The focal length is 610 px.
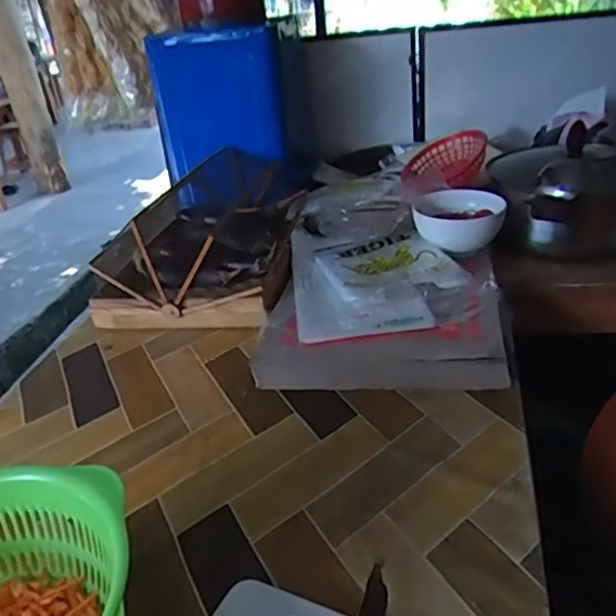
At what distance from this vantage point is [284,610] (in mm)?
435

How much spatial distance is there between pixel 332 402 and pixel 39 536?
31.4cm

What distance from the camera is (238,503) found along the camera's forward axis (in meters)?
0.543

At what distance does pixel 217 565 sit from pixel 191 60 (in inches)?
32.08

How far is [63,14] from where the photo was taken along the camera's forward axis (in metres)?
1.388

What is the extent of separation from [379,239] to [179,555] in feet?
1.715

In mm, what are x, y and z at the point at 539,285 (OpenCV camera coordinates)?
(312, -30, 819)

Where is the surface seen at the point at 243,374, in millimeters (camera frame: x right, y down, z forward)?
(-75, 78, 706)

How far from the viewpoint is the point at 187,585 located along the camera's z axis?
0.471m

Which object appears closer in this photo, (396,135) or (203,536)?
(203,536)

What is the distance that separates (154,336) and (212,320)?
83 mm

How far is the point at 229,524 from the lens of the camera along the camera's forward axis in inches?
20.50

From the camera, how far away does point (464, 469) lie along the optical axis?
1.783 feet

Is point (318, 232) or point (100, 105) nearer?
point (318, 232)

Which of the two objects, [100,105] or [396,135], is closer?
[396,135]

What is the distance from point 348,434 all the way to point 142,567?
221 mm

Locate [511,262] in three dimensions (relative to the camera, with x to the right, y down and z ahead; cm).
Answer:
(28.2, -6.2, 84.2)

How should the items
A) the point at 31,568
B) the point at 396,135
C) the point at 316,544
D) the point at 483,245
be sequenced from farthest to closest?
the point at 396,135
the point at 483,245
the point at 316,544
the point at 31,568

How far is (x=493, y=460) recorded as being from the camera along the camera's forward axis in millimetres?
549

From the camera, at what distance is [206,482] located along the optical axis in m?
0.572

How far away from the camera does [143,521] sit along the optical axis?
0.536 meters

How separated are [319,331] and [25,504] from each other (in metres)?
0.370

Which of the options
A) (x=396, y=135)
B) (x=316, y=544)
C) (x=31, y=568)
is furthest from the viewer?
(x=396, y=135)
